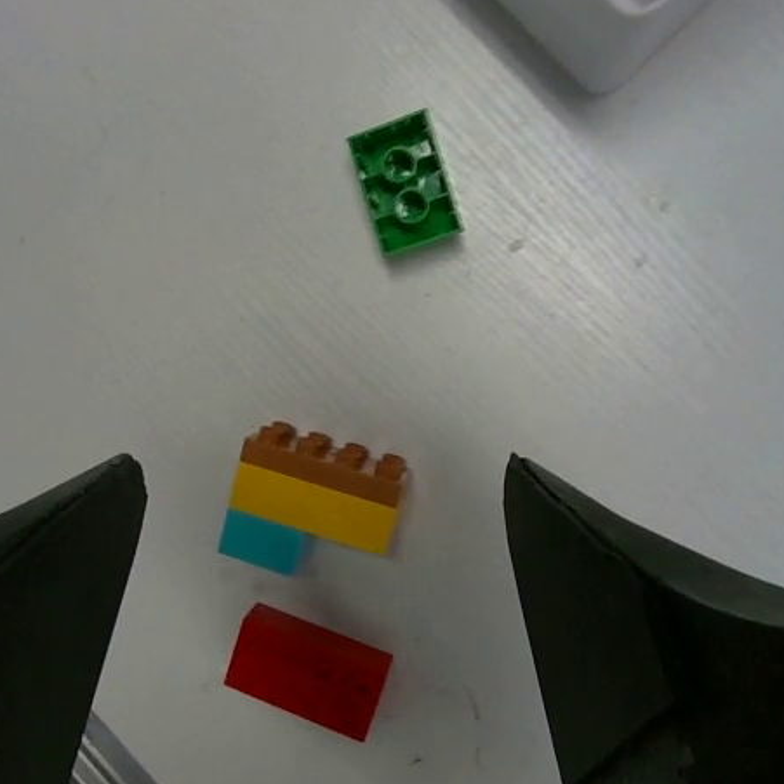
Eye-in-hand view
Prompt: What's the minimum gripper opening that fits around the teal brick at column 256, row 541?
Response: 0.7 inches

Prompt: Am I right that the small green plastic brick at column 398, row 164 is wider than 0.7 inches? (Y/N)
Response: Y

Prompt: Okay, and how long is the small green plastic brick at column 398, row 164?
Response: 1.9 inches

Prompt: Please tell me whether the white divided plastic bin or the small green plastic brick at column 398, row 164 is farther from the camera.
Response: the small green plastic brick

